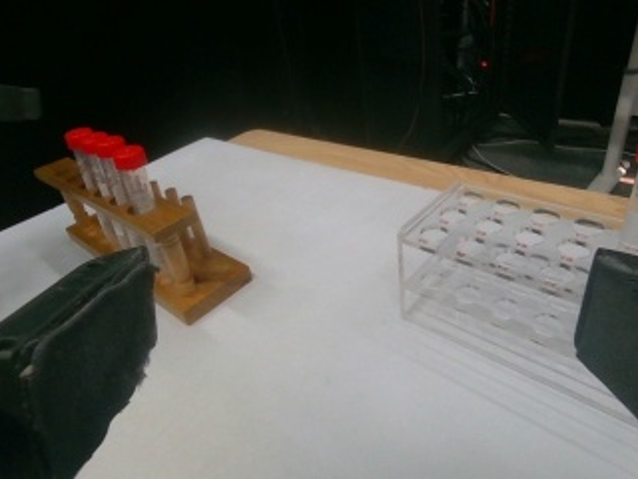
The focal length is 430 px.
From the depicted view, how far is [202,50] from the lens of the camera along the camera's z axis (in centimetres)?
132.1

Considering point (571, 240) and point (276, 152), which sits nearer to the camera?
point (571, 240)

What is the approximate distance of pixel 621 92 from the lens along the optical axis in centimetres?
137.5

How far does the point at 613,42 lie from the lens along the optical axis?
175.5 centimetres

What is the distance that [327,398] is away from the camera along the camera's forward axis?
262 mm

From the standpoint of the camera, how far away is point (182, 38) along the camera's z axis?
124.1 cm

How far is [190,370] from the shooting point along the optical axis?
0.297 m

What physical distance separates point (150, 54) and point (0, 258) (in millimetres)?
868

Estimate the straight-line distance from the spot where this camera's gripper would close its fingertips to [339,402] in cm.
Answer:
17.2

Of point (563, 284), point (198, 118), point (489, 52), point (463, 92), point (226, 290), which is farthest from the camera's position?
point (489, 52)

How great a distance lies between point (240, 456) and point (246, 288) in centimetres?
14.8

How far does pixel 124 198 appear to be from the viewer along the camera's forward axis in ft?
1.079

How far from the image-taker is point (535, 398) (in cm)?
24.1

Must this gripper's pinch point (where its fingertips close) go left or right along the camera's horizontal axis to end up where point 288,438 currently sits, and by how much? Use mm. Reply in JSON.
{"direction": "left", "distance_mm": 27}

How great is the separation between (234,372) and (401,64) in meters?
1.422

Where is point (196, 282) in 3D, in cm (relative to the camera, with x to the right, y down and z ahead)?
(-10.0, 3.5, 35.4)

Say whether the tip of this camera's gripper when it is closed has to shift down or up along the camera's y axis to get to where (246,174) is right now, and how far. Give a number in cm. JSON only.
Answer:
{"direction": "up", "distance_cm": 9.0}

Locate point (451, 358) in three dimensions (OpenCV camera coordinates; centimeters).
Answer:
(8.3, 7.4, 27.2)

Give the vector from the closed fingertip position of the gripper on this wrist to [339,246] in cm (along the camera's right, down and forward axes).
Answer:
(1.0, 0.0, 27.9)

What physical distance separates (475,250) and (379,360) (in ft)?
0.304

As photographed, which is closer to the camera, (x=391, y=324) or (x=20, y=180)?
(x=391, y=324)

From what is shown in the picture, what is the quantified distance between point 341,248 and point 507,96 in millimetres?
1928

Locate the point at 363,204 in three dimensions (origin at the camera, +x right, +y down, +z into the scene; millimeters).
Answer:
(46, -36, 448)

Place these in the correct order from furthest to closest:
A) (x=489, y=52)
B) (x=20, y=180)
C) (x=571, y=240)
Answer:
(x=489, y=52) → (x=20, y=180) → (x=571, y=240)

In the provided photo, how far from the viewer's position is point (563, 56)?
1.391 meters

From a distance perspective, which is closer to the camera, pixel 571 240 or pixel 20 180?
pixel 571 240

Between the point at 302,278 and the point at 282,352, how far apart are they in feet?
0.258
